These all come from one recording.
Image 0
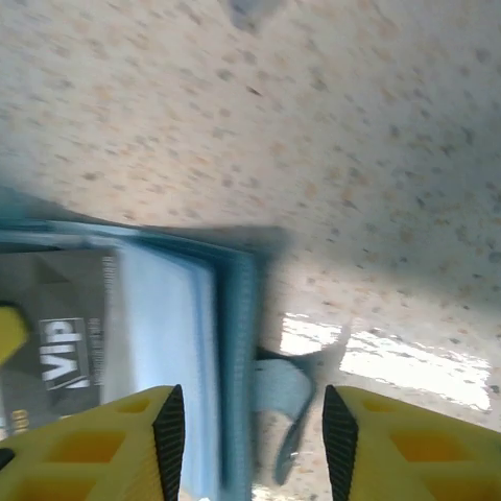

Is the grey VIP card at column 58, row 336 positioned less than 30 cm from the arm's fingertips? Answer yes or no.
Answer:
Yes.
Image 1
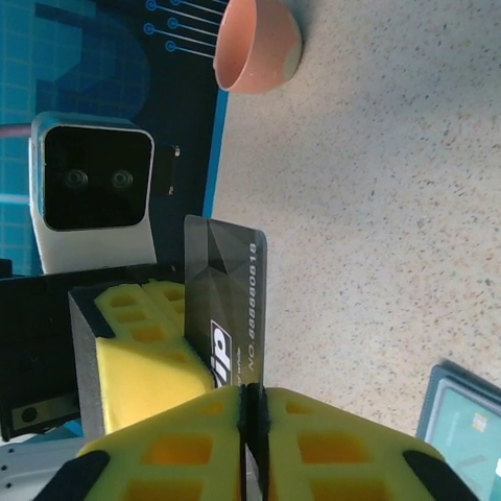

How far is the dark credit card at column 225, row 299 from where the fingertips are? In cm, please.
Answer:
2.6 cm.
